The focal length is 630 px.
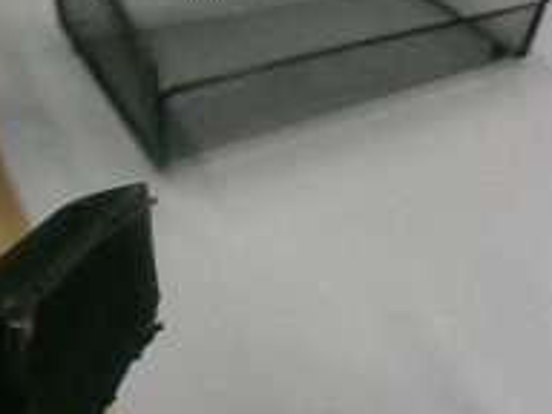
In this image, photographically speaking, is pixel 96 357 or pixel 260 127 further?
pixel 260 127

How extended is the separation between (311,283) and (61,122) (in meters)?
0.184

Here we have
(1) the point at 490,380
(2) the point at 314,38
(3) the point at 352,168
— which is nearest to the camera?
(1) the point at 490,380

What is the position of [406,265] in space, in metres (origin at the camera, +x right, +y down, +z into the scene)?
(0.069, 0.031, 0.324)

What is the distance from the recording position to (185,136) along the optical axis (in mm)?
354

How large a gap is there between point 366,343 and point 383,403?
0.031 m

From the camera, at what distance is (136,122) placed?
1.186 ft

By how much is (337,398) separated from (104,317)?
8.24 inches

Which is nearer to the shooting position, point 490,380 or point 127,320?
point 127,320

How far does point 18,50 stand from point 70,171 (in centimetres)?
12.9

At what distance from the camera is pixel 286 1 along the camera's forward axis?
0.521 metres

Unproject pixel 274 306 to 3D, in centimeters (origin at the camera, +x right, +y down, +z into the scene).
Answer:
(0.0, 4.7, 30.1)

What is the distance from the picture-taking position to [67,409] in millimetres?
71

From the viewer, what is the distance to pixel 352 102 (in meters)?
0.416

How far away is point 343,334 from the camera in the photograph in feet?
0.957

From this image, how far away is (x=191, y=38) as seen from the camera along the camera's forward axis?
46.7cm

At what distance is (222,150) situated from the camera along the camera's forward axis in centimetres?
37.9

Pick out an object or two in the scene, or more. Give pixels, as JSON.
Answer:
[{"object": "tray", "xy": [300, 41]}]
